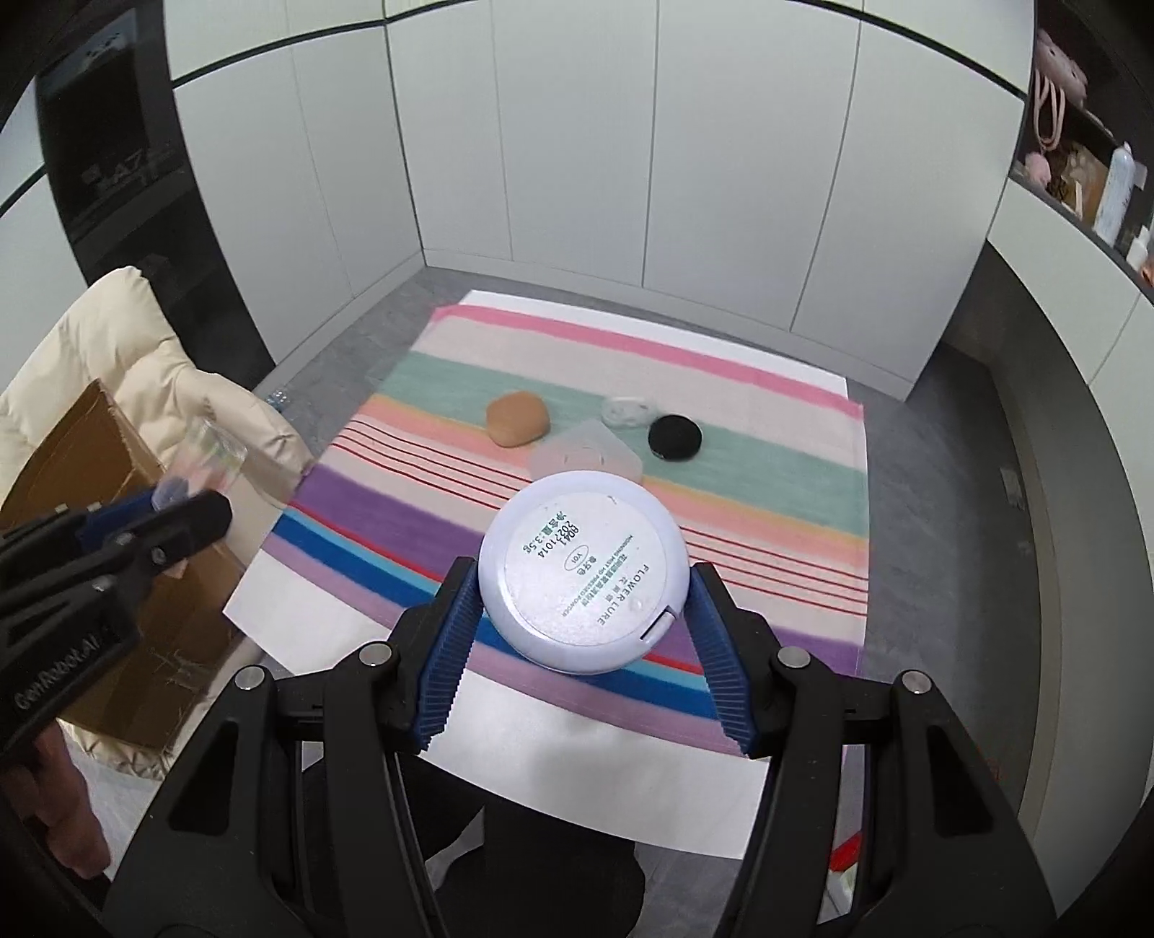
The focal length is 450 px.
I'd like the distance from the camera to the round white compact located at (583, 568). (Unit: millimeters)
111

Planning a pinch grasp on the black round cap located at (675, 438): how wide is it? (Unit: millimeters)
54

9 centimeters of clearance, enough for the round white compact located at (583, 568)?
Yes.

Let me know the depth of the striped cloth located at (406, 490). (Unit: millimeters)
405

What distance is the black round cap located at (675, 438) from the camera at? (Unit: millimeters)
431

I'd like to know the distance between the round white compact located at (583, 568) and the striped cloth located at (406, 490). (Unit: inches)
13.3

